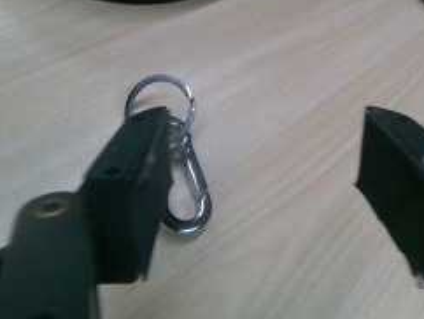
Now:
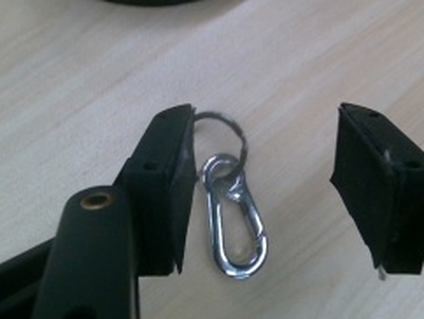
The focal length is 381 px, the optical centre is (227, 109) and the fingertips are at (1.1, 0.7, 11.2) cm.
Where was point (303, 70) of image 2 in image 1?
[246, 66]
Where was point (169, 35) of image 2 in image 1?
[127, 25]
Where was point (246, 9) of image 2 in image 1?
[196, 16]
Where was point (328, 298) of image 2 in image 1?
[272, 267]
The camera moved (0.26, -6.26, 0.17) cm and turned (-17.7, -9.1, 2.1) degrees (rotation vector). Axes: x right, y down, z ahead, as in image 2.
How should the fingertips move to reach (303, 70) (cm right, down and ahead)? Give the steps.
Match in image 1: (246, 66)
Lens distortion: small
With the camera's turn undone = (246, 66) rotated by (17.7, 9.1, -2.1) degrees = (309, -66)
Disparity in y = -66 - 70 = -136 px
Pixels from centre = -66 - 109 = -175 px
Depth = (focal length × move down - pixels from centre × move ahead) / disparity = (381 × (-6.26) - (-175) × 0.17) / (-136) = (-2385.06 - (-29.75)) / (-136) = -2355.31 / (-136) = 17.3 cm
Right of the camera = (x - centre x) × depth / focal length = (303 - 227) × 17.3 / 381 = 3.5 cm
Down from the camera = (y - centre y) × depth / focal length = (70 - 109) × 17.3 / 381 = -1.8 cm
From the fingertips = (right, down, depth) - fingertips = (3.5, -1.8, 17.3) - (1.1, 0.7, 11.2) = (2.4, -2.5, 6.1) cm
Is that point where the fingertips would close? no
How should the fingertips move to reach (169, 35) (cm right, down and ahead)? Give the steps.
Match in image 1: (127, 25)
Lens distortion: small
With the camera's turn undone = (127, 25) rotated by (17.7, 9.1, -2.1) degrees = (176, -104)
Disparity in y = -104 - 35 = -139 px
Pixels from centre = -104 - 109 = -213 px
Depth = (focal length × move down - pixels from centre × move ahead) / disparity = (381 × (-6.26) - (-213) × 0.17) / (-139) = (-2385.06 - (-36.21)) / (-139) = -2348.85 / (-139) = 16.9 cm
Right of the camera = (x - centre x) × depth / focal length = (169 - 227) × 16.9 / 381 = -2.6 cm
Down from the camera = (y - centre y) × depth / focal length = (35 - 109) × 16.9 / 381 = -3.3 cm
From the fingertips = (right, down, depth) - fingertips = (-2.6, -3.3, 16.9) - (1.1, 0.7, 11.2) = (-3.7, -4.0, 5.7) cm
Is that point where the fingertips would close? no
